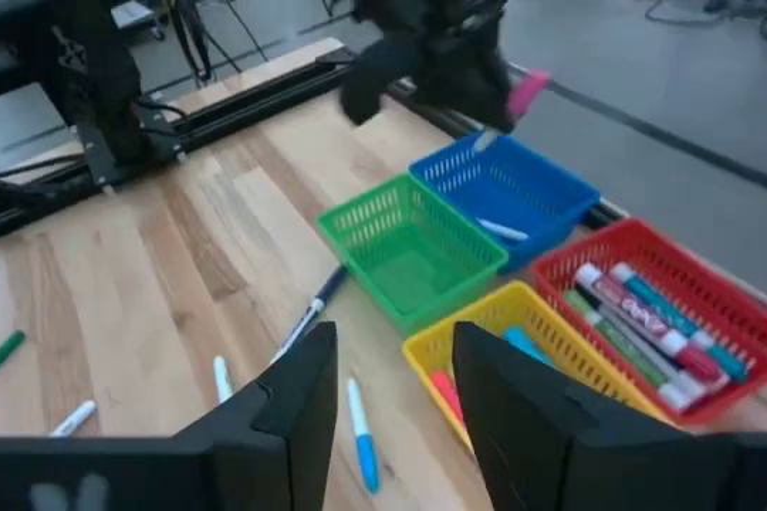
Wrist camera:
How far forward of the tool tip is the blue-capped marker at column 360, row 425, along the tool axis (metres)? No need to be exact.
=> Approx. 0.19 metres.
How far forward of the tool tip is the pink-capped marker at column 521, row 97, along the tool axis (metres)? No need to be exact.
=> Approx. 0.25 metres.
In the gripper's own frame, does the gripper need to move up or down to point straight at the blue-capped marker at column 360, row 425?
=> It's down in the gripper's frame.
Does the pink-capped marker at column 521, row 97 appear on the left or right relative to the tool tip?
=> Hmm, right.
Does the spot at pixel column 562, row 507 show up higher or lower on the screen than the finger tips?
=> In the photo, the spot at pixel column 562, row 507 appears lower than the finger tips.
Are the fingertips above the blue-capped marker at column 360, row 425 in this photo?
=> Yes.
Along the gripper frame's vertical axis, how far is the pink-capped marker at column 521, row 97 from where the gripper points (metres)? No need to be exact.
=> It's 0.05 metres up.
